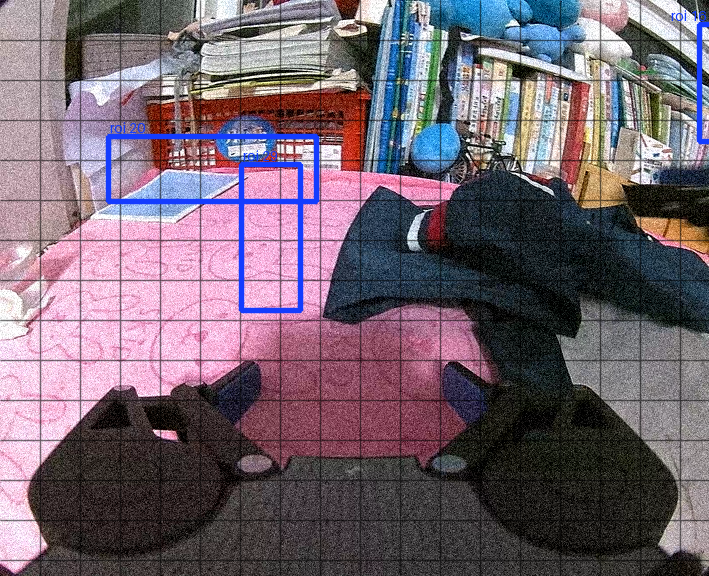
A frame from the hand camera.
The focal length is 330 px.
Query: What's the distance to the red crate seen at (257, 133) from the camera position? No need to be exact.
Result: 45 cm
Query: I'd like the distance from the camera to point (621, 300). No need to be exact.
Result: 21 cm
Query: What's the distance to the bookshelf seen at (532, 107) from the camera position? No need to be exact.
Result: 43 cm
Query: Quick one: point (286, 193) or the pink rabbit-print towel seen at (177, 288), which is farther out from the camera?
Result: point (286, 193)
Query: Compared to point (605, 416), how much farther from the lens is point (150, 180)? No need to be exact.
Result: 39 cm
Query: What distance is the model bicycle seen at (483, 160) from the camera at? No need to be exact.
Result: 48 cm
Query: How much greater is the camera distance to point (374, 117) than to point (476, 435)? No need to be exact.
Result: 36 cm
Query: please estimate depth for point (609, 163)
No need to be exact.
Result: 46 cm
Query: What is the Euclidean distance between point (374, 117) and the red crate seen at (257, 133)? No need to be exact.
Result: 18 cm
